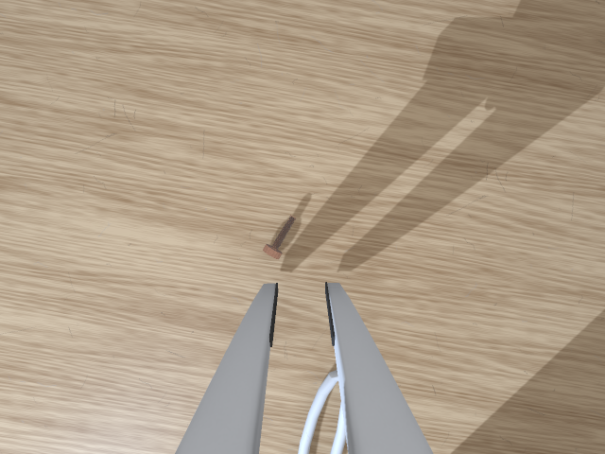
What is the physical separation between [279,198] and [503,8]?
0.151 meters

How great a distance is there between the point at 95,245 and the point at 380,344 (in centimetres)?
16.0

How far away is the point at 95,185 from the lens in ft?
0.433

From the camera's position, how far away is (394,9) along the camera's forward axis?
0.130 meters

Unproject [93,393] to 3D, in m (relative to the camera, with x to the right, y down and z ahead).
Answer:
(-0.112, 0.089, 0.135)

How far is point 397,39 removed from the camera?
0.428 feet

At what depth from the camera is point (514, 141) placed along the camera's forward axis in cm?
13.2

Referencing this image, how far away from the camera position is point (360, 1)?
0.130 metres

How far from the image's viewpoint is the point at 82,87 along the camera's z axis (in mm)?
131

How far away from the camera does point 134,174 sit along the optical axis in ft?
0.433

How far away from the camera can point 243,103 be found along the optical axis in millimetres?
131

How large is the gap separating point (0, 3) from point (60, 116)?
0.064m

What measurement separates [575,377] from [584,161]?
116mm

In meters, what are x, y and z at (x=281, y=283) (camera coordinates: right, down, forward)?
(-0.011, 0.030, 0.134)

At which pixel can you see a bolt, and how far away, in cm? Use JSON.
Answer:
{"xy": [278, 242], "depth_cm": 12.7}
